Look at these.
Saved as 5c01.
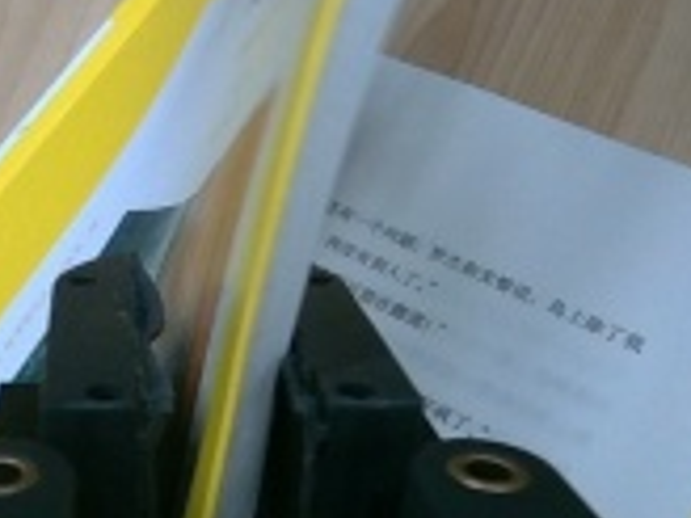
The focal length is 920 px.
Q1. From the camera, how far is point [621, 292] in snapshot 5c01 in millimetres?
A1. 177

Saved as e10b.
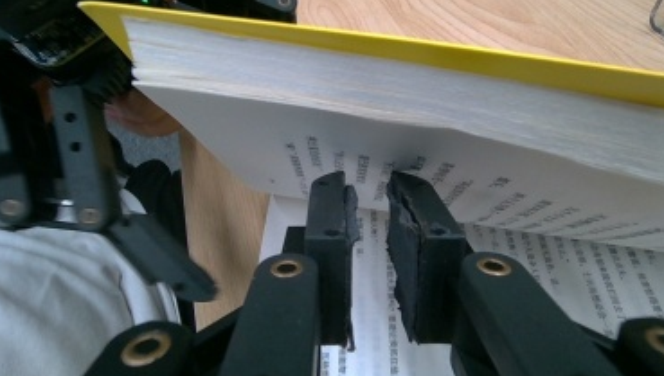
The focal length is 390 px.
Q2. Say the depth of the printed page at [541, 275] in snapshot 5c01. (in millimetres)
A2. 180

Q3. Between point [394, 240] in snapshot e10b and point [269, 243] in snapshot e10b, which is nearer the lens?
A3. point [394, 240] in snapshot e10b

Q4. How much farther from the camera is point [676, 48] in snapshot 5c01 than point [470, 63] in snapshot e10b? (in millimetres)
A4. 124

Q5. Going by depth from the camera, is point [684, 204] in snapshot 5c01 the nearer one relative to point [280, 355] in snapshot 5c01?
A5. no

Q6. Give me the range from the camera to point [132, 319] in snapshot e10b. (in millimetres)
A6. 238

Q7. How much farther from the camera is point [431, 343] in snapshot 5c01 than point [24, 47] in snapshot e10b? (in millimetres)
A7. 50

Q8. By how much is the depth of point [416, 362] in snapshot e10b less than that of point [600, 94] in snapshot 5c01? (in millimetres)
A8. 45

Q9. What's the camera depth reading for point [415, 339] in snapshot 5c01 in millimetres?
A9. 175

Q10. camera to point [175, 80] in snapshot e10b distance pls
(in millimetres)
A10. 87

